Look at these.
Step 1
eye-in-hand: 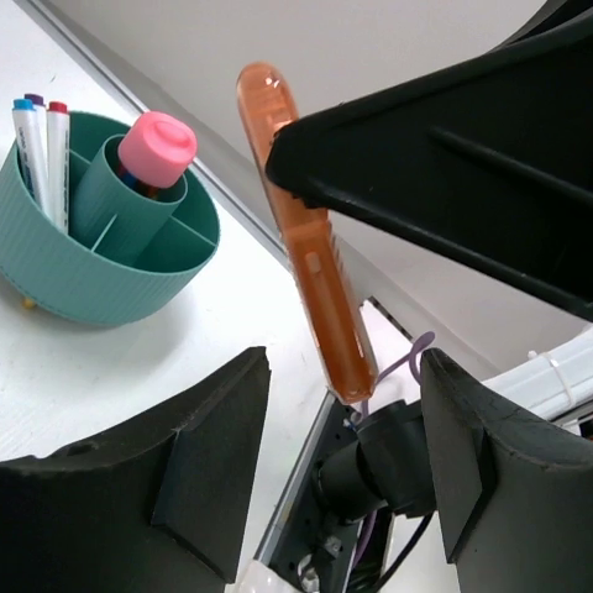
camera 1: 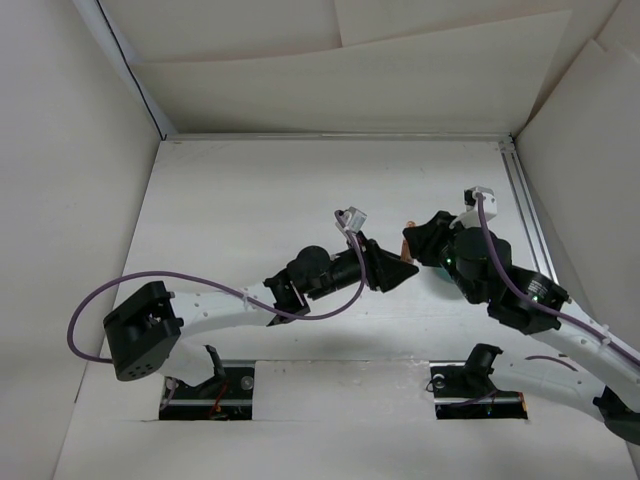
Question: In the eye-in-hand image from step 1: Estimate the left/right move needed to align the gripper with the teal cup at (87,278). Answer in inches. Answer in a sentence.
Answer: The left/right displacement of the teal cup at (87,278) relative to the tool tip is 6.9 in to the left.

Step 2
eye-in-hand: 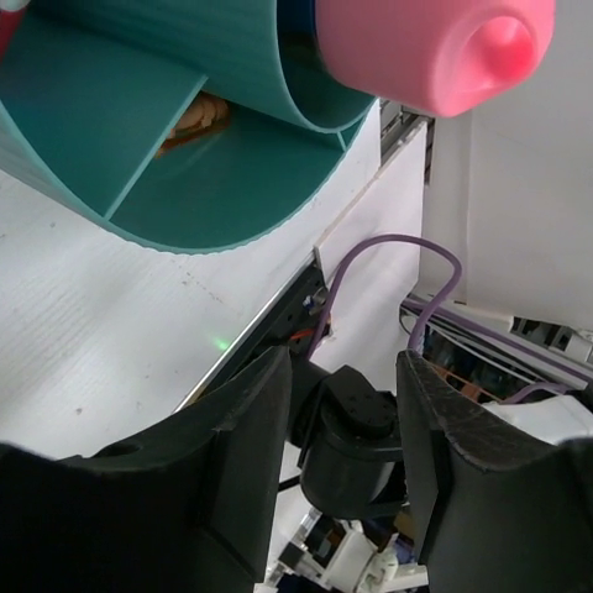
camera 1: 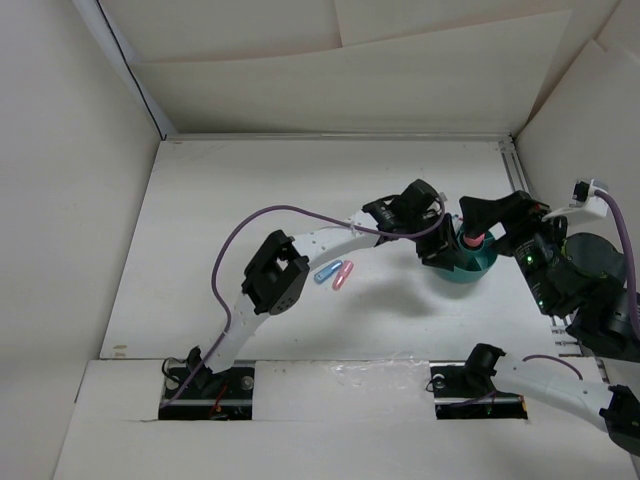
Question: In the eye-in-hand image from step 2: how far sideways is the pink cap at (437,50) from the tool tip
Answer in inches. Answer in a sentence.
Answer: The left-right offset of the pink cap at (437,50) with respect to the end effector is 0.8 in to the right.

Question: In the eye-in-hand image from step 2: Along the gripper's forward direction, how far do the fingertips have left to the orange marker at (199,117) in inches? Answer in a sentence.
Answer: The forward distance from the fingertips along the tool axis to the orange marker at (199,117) is 3.5 in.

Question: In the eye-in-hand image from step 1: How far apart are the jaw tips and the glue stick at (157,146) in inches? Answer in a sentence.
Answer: The distance from the fingertips to the glue stick at (157,146) is 9.3 in.

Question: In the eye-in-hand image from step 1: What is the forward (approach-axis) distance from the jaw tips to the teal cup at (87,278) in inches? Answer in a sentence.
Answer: The along-axis distance from the fingertips to the teal cup at (87,278) works out to 5.1 in.

